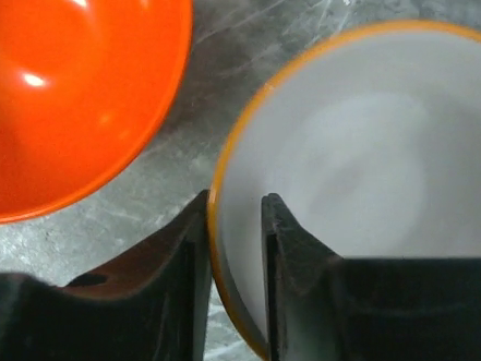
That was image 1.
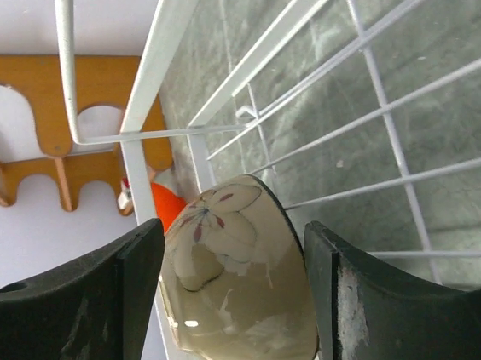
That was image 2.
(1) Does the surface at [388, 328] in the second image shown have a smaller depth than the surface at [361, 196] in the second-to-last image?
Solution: Yes.
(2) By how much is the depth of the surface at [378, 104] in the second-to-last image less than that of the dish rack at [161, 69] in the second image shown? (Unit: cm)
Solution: 2.2 cm.
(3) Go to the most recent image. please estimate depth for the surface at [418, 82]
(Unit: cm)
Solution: 15.4 cm.
